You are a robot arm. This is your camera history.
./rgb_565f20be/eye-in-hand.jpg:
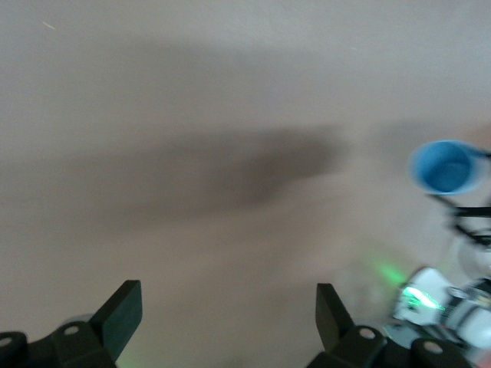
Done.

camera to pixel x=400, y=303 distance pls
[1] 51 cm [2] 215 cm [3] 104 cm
3
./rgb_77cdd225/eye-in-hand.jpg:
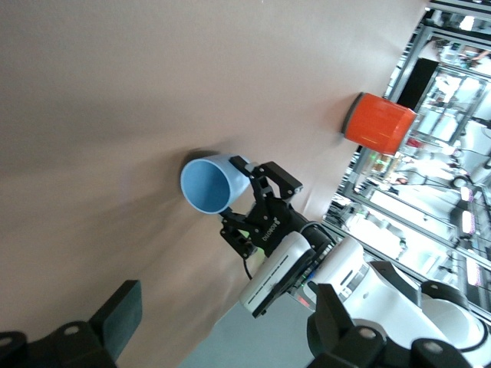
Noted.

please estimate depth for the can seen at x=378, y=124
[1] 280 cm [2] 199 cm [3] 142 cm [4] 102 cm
4
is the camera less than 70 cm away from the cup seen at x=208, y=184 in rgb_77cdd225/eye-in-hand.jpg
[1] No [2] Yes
2
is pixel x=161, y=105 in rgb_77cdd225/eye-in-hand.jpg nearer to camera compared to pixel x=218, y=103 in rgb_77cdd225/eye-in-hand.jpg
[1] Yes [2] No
1
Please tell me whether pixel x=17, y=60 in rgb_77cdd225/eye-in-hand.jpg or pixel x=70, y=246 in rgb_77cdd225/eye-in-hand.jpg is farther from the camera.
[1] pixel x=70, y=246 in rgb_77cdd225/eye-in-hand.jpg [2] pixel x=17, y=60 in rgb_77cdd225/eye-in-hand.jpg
1
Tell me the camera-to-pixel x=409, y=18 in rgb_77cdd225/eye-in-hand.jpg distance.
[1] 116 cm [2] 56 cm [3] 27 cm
1
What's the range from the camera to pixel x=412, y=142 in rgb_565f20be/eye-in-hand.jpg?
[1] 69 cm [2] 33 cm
1
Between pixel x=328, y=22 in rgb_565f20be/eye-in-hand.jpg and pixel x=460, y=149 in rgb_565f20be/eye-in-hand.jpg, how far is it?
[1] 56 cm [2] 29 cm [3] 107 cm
2
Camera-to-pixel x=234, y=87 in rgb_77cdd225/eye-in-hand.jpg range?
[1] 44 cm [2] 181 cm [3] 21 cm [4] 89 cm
1
